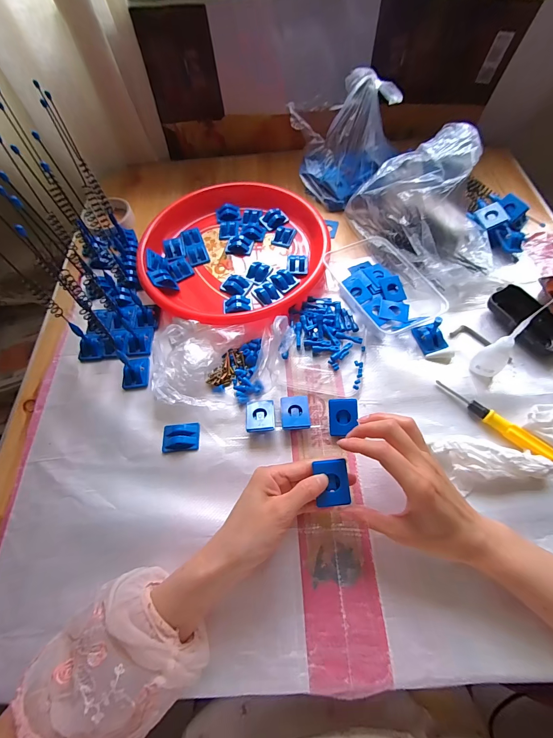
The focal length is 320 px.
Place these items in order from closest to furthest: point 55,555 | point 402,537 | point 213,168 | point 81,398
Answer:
point 402,537 < point 55,555 < point 81,398 < point 213,168

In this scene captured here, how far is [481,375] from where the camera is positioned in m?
0.411

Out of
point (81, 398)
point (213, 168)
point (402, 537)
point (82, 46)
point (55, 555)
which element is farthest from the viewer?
point (213, 168)

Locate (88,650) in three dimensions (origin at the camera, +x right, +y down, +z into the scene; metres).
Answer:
(-0.144, 0.215, 0.245)

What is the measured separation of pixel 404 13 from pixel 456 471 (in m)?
0.738

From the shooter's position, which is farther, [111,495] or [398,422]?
[111,495]

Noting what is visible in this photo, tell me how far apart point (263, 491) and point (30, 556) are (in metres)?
0.267

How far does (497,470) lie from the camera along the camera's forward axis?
339 millimetres

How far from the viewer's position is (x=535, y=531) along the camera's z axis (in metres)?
0.333

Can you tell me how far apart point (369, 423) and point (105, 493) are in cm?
30.9

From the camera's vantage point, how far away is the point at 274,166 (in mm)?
659

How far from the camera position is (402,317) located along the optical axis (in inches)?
18.05

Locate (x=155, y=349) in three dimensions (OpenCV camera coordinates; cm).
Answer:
(-16.2, -2.6, 43.0)

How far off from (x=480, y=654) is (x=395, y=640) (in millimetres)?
74

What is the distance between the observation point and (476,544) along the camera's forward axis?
278 millimetres

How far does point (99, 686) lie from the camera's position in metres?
0.231

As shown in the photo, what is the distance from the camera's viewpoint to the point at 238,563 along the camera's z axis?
0.268m

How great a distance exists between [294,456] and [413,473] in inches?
5.66

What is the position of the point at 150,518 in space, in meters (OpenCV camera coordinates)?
(-0.140, 0.165, 0.355)

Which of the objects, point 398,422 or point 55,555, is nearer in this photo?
point 398,422

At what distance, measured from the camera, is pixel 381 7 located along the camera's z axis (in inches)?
20.78

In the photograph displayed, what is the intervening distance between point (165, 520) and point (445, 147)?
59.3 centimetres

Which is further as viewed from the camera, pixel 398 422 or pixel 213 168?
pixel 213 168
